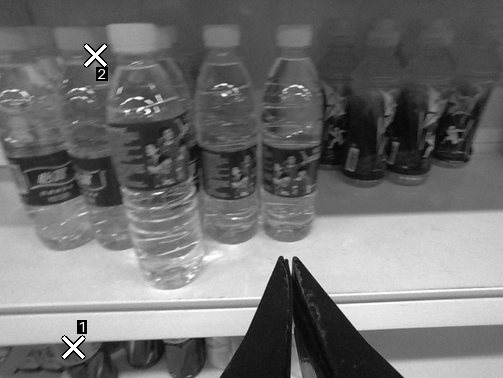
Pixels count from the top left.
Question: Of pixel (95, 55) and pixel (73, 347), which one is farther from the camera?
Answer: Pixel (73, 347) sits farther back.

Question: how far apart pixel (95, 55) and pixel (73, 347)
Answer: It's about 38.3cm.

